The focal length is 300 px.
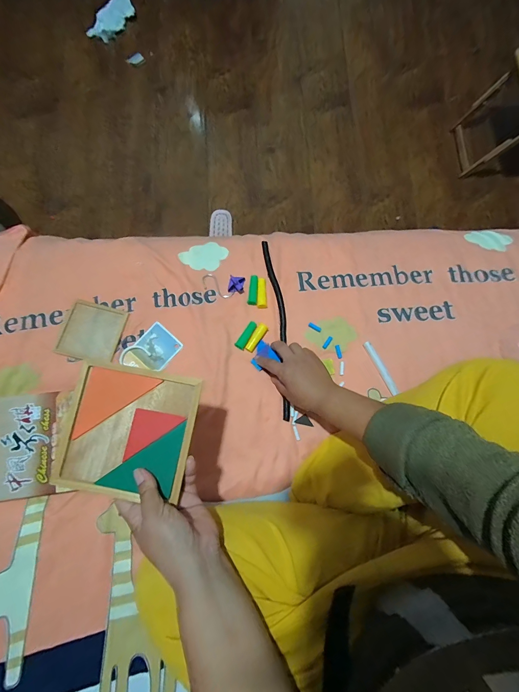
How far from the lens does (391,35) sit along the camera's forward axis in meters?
1.459

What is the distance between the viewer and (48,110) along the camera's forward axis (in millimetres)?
1253

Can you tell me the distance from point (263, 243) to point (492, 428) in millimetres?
487

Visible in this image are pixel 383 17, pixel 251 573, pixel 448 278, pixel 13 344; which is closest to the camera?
pixel 251 573

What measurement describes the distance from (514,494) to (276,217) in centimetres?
111.5

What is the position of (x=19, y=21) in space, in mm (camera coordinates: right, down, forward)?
(-1021, -1382, 1275)

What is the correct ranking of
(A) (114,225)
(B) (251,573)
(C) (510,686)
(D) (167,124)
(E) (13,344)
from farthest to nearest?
(D) (167,124), (A) (114,225), (E) (13,344), (B) (251,573), (C) (510,686)

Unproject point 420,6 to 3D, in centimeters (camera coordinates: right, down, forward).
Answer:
(76.7, -161.3, 142.6)

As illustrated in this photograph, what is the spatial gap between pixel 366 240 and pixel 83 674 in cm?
90.0

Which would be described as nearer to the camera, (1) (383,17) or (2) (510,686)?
(2) (510,686)

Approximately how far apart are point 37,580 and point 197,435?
324 millimetres

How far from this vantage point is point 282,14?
1.416 meters

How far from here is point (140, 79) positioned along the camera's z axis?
1270 mm

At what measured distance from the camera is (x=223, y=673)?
260mm

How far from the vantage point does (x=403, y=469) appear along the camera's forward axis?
34.8cm

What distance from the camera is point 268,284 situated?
59.1cm

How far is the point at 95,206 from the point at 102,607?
1.237m

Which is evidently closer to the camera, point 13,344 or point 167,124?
point 13,344

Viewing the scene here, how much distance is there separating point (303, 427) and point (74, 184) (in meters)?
1.284

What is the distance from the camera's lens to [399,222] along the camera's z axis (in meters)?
1.190

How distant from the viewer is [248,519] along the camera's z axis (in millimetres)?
367

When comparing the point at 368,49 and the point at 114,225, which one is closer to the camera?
the point at 114,225

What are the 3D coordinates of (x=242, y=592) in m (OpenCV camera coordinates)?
(-0.017, 0.248, 0.302)
